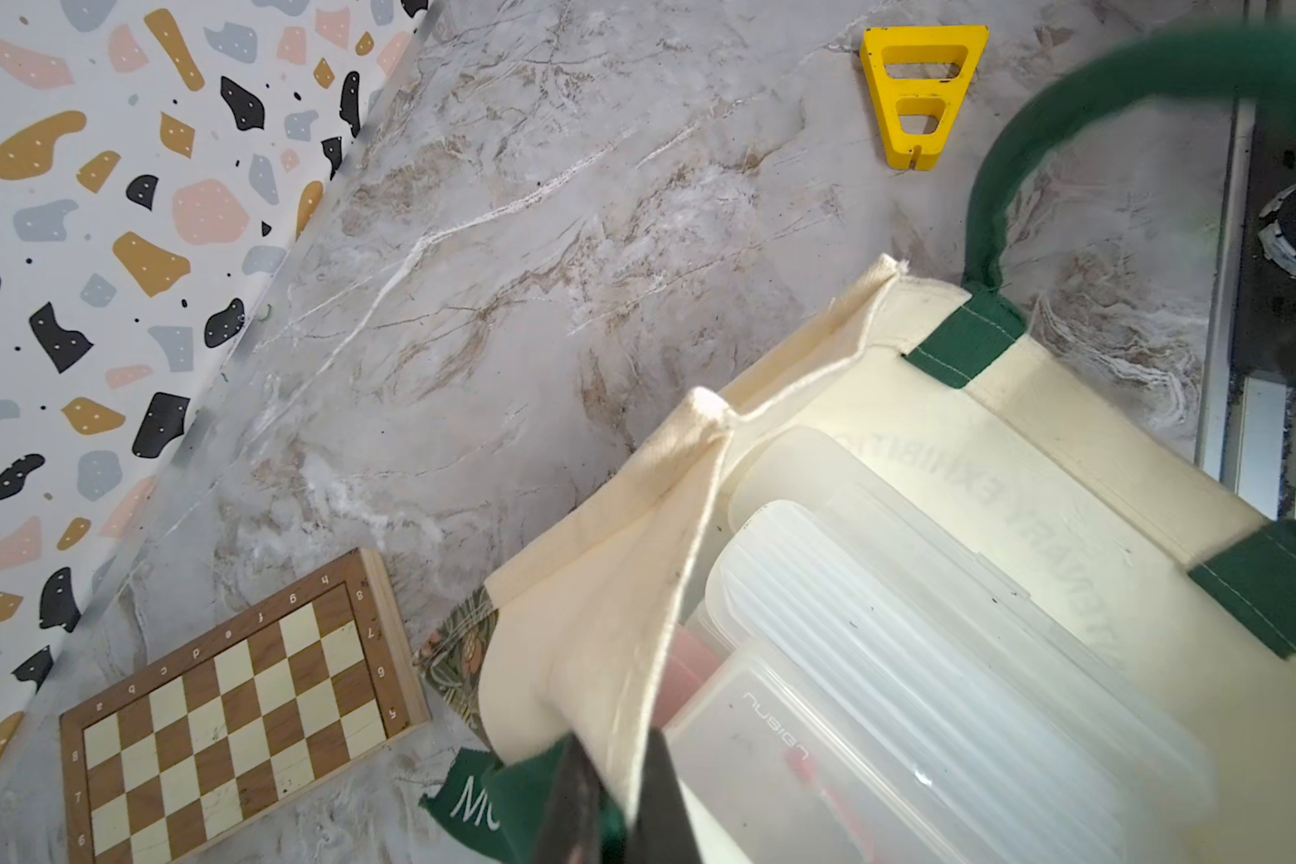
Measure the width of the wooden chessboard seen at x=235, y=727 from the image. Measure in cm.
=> about 12.2 cm
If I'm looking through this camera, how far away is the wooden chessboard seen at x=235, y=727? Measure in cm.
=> about 36.2 cm
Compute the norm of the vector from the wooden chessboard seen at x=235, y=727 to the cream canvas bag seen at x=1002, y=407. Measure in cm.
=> about 47.3 cm
